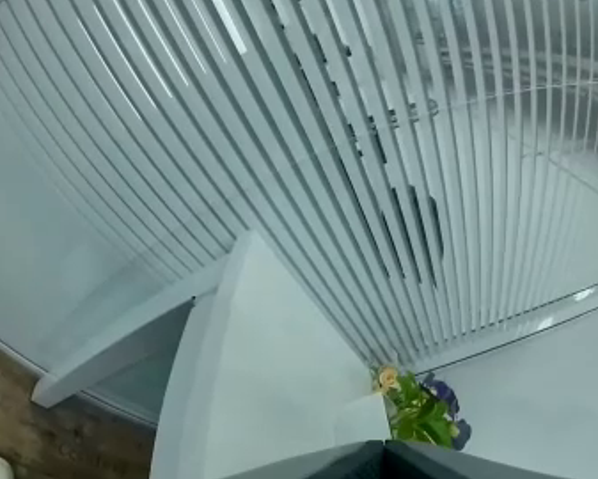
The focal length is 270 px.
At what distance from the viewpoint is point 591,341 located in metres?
0.475

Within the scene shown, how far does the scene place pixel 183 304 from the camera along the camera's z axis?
0.296 meters

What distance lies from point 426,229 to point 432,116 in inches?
6.08

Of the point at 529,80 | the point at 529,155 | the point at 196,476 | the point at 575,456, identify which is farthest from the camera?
the point at 575,456

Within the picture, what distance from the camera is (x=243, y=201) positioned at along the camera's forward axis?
339 millimetres

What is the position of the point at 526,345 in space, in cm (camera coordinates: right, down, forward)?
(54.9, 24.2, 46.0)

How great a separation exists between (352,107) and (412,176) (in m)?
0.108

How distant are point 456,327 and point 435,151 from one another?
402 millimetres

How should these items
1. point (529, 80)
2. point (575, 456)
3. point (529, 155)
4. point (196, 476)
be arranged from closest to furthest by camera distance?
point (196, 476)
point (529, 80)
point (529, 155)
point (575, 456)

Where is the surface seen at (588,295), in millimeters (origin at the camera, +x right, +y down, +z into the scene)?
(712, 99, 407)

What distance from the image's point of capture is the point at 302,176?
32.0 centimetres

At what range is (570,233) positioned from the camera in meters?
0.323

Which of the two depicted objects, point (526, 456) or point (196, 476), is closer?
point (196, 476)

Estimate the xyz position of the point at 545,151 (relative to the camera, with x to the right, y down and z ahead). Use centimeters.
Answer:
(30.7, -14.0, 26.0)

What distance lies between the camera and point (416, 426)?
8.42 inches

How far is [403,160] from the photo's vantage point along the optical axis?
0.983ft

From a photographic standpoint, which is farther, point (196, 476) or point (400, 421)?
point (400, 421)

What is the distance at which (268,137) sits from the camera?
0.970 feet

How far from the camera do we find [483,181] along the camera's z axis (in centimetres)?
30.1

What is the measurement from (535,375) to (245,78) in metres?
0.987

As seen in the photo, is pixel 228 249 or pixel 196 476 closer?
pixel 196 476

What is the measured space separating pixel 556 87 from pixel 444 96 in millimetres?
146

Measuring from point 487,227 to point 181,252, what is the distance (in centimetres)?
44.0
